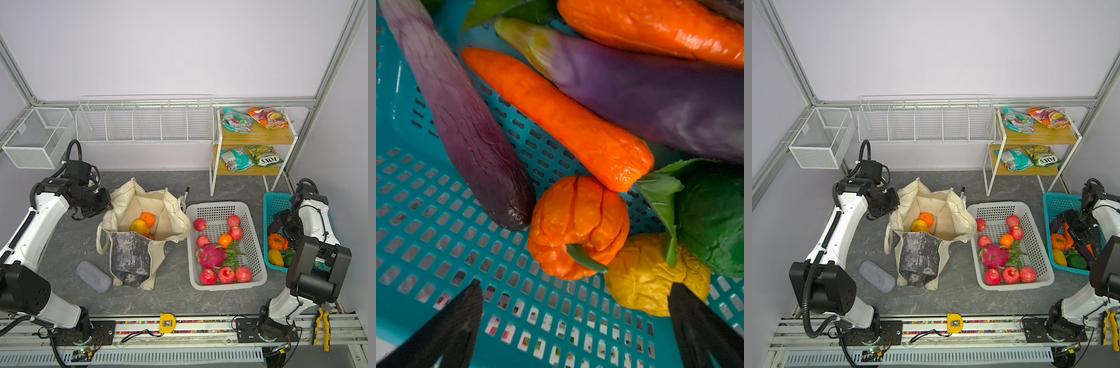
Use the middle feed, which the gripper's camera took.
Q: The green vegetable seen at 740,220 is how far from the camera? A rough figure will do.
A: 102 mm
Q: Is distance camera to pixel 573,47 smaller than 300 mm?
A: yep
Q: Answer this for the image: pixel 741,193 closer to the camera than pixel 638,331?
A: yep
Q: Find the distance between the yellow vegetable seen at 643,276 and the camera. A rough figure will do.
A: 139 mm
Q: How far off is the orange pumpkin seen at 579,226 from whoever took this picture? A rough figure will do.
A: 123 mm
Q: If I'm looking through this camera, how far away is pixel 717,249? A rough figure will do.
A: 111 mm
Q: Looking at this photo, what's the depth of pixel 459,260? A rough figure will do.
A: 142 mm
